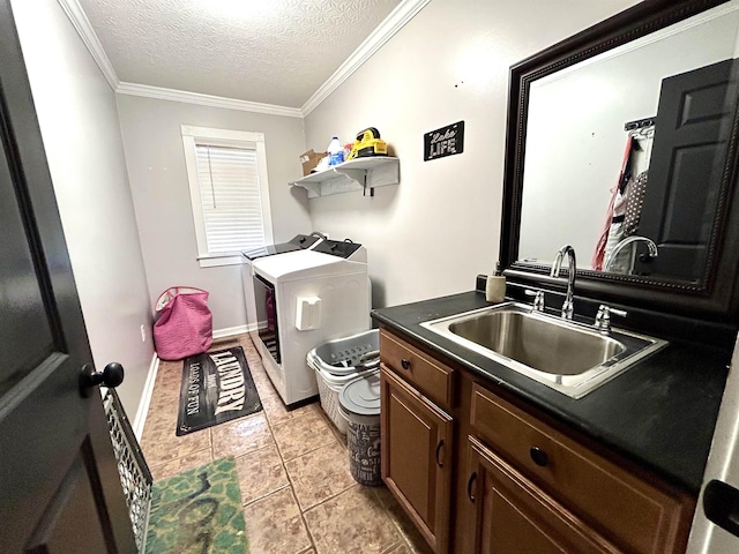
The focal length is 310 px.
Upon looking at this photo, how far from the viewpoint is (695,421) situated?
0.60 meters

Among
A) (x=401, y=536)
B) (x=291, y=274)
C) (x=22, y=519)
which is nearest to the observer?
(x=22, y=519)

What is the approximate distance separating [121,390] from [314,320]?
3.81 ft

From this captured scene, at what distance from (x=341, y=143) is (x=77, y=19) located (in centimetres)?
171

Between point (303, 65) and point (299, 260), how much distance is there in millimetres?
1508

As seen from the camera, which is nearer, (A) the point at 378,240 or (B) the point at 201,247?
(A) the point at 378,240

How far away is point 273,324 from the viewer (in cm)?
218

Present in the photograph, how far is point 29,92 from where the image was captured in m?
0.67

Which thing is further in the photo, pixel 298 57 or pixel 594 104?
pixel 298 57

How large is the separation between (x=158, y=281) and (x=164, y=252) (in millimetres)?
294

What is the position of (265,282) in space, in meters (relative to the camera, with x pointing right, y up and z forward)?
(-0.75, -0.04, 2.23)

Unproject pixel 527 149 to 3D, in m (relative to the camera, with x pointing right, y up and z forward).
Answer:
(0.66, 0.53, 1.29)

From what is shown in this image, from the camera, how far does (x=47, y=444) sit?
0.57 metres

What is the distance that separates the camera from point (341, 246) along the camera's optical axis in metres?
2.34

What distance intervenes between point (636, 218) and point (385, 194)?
1.47 m

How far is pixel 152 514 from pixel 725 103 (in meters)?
2.56

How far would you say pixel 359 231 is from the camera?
2.63 meters

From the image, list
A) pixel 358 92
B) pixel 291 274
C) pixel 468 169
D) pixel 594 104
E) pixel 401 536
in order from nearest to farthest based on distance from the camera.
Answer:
pixel 594 104 < pixel 401 536 < pixel 468 169 < pixel 291 274 < pixel 358 92

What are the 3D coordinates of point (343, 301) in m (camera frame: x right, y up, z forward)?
(-0.18, -0.17, 2.16)

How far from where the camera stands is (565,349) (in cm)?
113

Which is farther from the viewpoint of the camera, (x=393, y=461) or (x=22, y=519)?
(x=393, y=461)

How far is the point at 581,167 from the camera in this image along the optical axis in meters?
1.16

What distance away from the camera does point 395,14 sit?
70.0 inches
